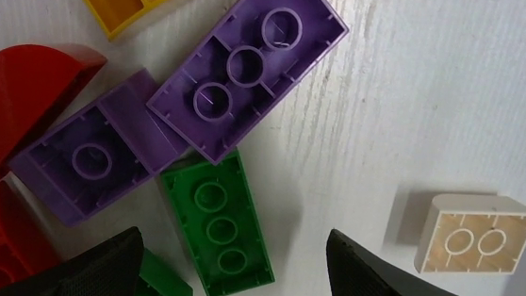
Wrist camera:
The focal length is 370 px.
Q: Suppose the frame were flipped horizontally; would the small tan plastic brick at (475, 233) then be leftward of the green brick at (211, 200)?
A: Yes
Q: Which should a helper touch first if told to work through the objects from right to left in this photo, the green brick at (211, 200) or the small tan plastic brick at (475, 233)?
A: The small tan plastic brick
